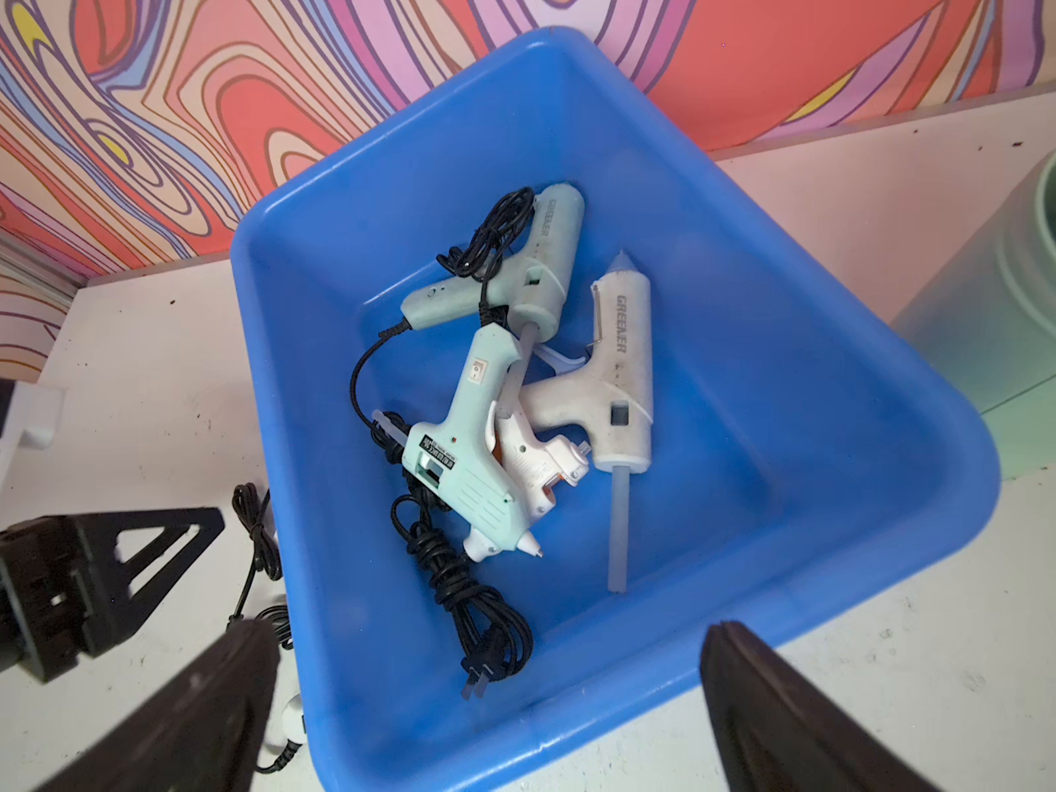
Operator: Tell me how far into the scene the white glue gun at x=599, y=397 sits, measured from the camera.
A: 22.1 centimetres
B: 31.2 centimetres
Robot: B
Operator: Can I get the width of the blue storage box at x=828, y=405?
A: 30.9 centimetres
B: 81.9 centimetres
C: 19.0 centimetres
D: 50.3 centimetres
Robot: A
Operator: What's the spatial distance between the blue storage box at x=828, y=405 and the white glue gun at x=599, y=397?
A: 7.0 centimetres
B: 13.0 centimetres
Robot: B
Operator: The blue storage box at x=828, y=405 is how far from the camera?
A: 22.6 centimetres
B: 5.2 centimetres
C: 47.4 centimetres
D: 10.8 centimetres
Robot: A
